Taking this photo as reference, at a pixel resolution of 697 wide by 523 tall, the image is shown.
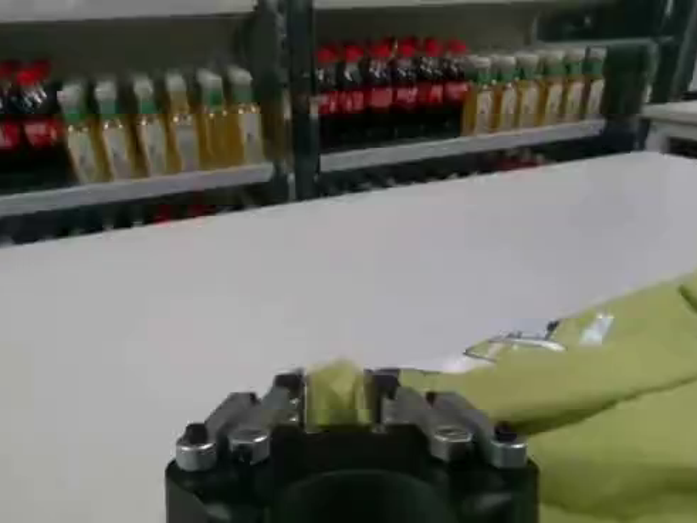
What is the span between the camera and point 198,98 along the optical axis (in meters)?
1.03

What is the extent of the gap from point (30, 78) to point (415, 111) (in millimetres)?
863

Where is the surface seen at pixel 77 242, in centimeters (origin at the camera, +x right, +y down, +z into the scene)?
(-30.7, -2.2, 50.3)

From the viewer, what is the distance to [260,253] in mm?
475

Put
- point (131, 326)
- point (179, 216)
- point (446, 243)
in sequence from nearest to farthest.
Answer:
1. point (131, 326)
2. point (446, 243)
3. point (179, 216)

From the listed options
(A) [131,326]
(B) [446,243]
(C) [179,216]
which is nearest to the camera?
(A) [131,326]

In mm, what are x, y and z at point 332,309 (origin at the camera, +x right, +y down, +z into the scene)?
(-14, 38, 378)

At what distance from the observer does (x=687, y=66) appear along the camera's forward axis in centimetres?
226.7

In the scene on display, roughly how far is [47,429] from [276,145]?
87.0cm

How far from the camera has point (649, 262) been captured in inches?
17.87

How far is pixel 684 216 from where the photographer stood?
0.56 meters

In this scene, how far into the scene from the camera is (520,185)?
0.67 metres

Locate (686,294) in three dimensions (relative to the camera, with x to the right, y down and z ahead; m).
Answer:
(0.262, 0.026, 0.386)

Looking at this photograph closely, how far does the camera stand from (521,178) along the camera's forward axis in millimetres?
697

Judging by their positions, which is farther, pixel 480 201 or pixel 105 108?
pixel 105 108

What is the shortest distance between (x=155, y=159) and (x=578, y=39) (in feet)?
4.22

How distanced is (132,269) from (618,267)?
17.86 inches

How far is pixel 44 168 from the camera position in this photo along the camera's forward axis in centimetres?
93.2

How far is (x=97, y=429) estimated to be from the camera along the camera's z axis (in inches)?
10.10

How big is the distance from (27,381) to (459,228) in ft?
1.41

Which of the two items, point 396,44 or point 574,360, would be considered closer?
point 574,360

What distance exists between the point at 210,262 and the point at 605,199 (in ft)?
1.60
